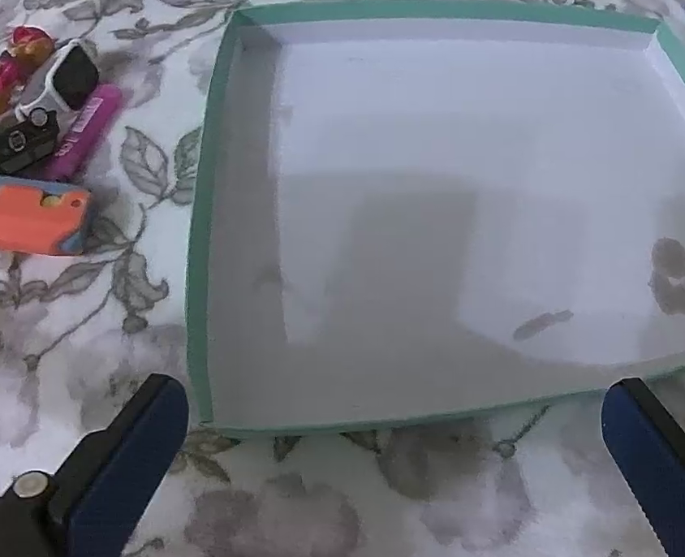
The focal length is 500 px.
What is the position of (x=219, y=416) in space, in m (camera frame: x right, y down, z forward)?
(-0.051, 0.057, 0.196)

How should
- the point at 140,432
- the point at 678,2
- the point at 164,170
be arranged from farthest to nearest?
the point at 678,2, the point at 164,170, the point at 140,432

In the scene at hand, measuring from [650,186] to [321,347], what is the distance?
0.20 metres

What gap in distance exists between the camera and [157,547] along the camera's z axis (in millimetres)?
173

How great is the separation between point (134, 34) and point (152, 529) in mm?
306

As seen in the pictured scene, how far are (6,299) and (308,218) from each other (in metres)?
0.17

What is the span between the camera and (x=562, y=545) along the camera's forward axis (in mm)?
169

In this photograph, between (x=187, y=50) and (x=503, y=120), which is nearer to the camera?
(x=503, y=120)

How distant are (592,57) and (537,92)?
2.60 inches

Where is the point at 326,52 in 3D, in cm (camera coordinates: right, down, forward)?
(-1.2, -13.6, 28.1)

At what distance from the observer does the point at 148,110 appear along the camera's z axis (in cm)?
26.9

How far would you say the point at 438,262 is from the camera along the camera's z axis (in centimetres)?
22.1

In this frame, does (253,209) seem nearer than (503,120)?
Yes

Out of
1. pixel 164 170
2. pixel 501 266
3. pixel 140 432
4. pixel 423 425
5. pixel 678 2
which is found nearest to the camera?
pixel 140 432

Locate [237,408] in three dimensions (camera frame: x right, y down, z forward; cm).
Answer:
(-4.3, 5.4, 19.8)

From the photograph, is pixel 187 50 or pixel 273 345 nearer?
pixel 273 345

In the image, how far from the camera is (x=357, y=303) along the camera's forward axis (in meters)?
0.21

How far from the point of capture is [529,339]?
205mm

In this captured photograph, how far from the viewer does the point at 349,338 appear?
208 millimetres

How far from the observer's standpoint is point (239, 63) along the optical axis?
0.897ft

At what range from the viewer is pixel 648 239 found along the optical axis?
224 millimetres

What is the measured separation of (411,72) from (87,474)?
0.27 m

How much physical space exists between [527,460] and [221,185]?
0.624 ft
